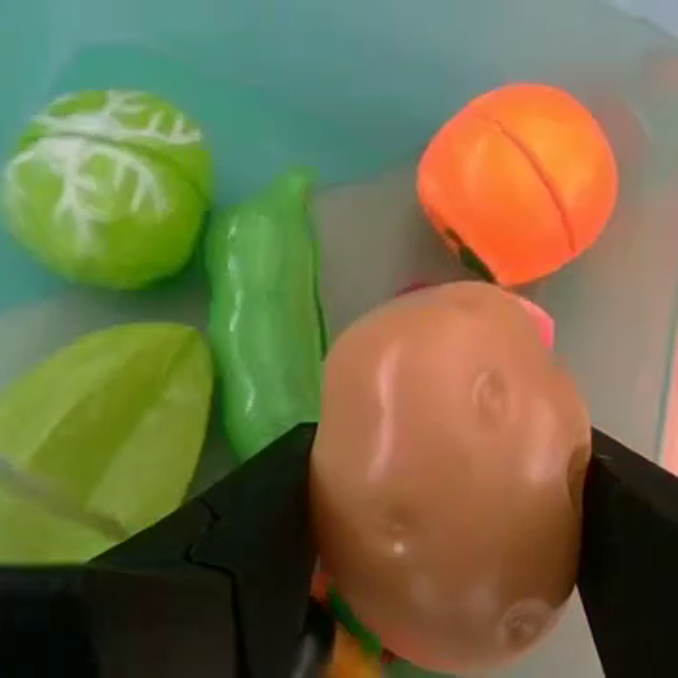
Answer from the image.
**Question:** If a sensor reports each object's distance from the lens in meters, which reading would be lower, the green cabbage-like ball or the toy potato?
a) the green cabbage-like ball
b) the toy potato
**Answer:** b

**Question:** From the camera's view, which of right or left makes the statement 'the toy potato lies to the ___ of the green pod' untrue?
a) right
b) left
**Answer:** b

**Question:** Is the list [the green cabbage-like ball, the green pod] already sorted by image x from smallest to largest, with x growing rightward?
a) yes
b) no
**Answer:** a

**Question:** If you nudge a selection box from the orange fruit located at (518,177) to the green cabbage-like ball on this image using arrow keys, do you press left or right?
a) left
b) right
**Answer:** a

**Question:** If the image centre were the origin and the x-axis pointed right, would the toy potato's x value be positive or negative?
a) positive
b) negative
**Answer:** a

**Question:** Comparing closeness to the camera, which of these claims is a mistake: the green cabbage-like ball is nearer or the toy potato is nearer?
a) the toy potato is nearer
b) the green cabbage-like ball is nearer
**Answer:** b

